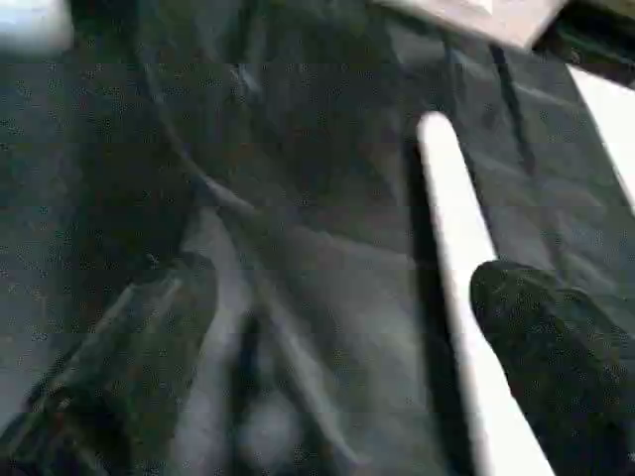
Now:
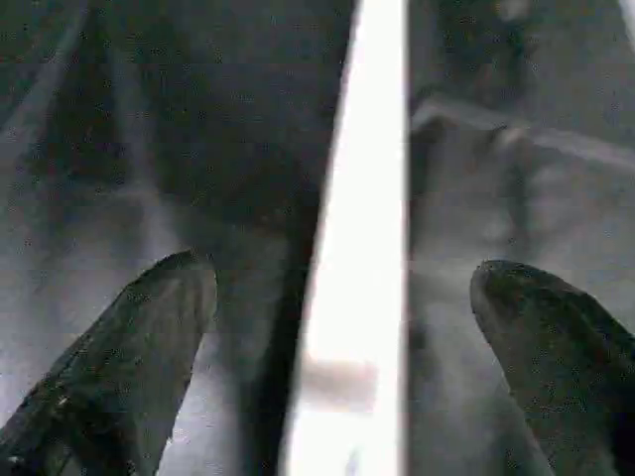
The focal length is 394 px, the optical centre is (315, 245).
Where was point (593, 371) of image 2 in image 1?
on the gripper
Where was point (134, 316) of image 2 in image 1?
on the gripper
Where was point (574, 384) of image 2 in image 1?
on the gripper
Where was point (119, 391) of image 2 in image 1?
on the gripper
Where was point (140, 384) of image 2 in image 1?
on the gripper
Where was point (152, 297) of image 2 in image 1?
on the gripper
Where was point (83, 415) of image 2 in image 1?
on the gripper
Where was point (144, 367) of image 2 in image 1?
on the gripper
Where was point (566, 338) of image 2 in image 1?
on the gripper
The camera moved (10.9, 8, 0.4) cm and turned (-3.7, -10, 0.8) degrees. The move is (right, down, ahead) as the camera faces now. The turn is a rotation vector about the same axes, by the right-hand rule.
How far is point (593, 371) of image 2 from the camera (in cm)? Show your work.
Match in image 1: it moves with the camera, so can't triangulate
Depth ~ 6.7 cm
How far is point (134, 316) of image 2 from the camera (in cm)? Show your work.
Match in image 1: it moves with the camera, so can't triangulate
Depth ~ 7.0 cm
